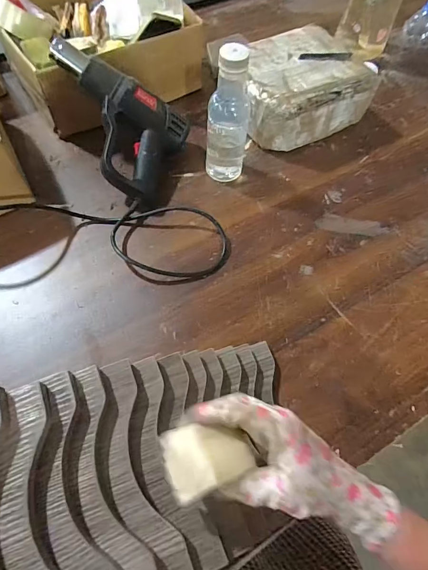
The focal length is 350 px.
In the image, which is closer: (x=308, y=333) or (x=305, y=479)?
(x=305, y=479)

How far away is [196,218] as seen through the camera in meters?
0.595

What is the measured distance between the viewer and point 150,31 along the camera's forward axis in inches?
23.39

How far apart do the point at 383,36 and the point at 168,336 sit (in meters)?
0.781

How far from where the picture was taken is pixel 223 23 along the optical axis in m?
0.855

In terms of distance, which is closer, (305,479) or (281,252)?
(305,479)

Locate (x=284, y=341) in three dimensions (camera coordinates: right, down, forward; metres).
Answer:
(0.100, 0.081, 0.504)

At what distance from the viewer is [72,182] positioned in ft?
1.988

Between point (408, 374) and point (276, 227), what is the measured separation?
29.2cm

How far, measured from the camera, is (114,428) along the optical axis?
0.331m

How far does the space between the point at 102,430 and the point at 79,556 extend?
9.4cm

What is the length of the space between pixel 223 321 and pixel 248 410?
233 mm

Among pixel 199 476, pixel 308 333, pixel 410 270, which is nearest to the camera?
pixel 199 476

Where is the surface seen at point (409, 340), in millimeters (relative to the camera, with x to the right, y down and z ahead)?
(283, 80, 513)

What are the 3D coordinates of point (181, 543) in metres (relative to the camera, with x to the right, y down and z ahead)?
(-0.027, 0.214, 0.293)

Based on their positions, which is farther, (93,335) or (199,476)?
(93,335)

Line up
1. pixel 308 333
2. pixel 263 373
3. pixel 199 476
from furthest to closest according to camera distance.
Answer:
pixel 308 333
pixel 263 373
pixel 199 476

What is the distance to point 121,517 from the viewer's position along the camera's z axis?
299mm

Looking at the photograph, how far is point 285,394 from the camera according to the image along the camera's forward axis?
0.469 meters

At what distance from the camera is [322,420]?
456 mm

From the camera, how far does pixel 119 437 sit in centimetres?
32.8

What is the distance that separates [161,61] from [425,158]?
0.534m

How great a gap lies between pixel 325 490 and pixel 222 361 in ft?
0.631
